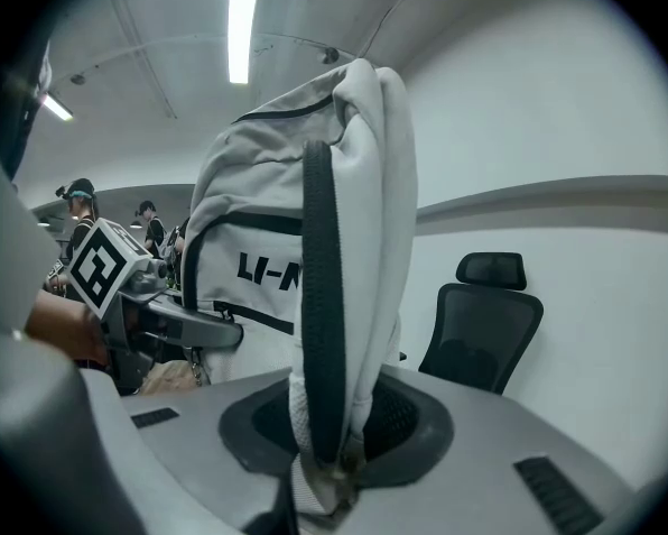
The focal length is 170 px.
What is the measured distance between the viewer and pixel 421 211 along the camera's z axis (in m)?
1.03

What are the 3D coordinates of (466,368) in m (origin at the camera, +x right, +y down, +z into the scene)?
(0.594, 0.456, 0.566)

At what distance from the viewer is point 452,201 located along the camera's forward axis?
2.570 ft

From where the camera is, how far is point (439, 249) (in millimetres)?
975

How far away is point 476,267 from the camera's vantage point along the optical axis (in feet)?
2.22

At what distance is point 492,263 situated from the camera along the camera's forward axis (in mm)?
610

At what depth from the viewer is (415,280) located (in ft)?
3.80

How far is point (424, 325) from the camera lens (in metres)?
1.04

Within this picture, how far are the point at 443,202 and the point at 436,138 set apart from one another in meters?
0.47

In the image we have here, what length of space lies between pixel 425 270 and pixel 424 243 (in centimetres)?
19.3

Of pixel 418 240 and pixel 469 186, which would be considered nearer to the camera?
pixel 469 186

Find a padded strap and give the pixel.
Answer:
[327, 307]

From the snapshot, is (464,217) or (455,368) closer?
(455,368)

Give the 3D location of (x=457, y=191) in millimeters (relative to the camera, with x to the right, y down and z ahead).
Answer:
(651, -410, 728)

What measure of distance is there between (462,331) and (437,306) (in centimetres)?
19.8

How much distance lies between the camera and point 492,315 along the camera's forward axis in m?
0.56

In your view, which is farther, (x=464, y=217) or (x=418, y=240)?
(x=418, y=240)

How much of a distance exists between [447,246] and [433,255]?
0.409 ft
